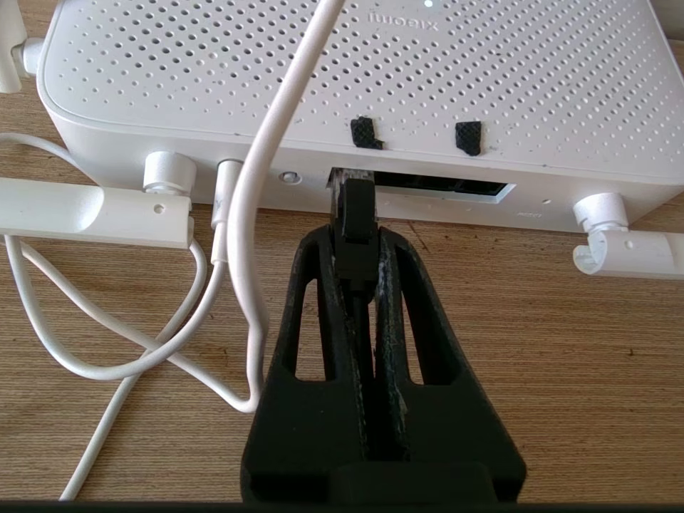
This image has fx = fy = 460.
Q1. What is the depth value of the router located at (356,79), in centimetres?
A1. The depth is 14.4 cm.

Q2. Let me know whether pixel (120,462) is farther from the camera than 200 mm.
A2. Nope.

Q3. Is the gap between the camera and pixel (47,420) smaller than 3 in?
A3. Nope.

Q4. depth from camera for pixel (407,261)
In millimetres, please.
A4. Somewhere near 115 mm.

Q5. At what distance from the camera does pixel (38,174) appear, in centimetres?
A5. Its depth is about 15.3 cm.

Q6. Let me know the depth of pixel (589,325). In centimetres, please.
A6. Depth: 16.6 cm.

